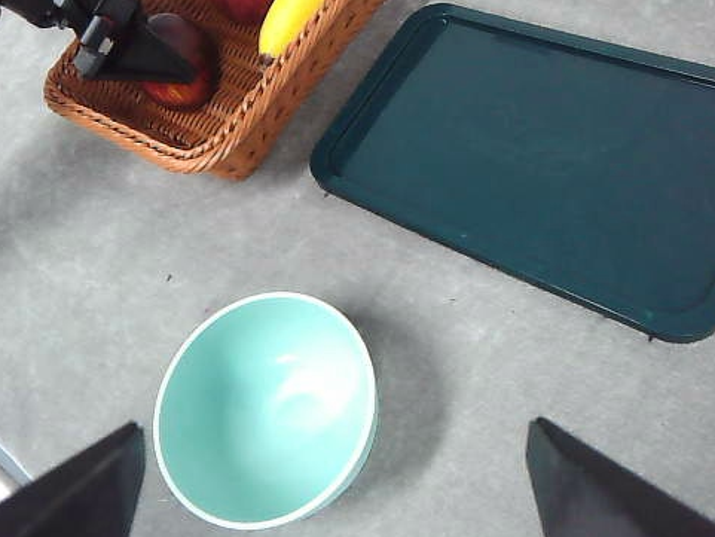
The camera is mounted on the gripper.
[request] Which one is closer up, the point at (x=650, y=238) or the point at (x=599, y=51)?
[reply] the point at (x=650, y=238)
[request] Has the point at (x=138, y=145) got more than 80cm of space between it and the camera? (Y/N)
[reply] N
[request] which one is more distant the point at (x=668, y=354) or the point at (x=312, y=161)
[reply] the point at (x=312, y=161)
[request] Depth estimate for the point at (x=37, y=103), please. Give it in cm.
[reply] 58.7cm
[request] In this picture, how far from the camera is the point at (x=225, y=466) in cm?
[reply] 35.1cm
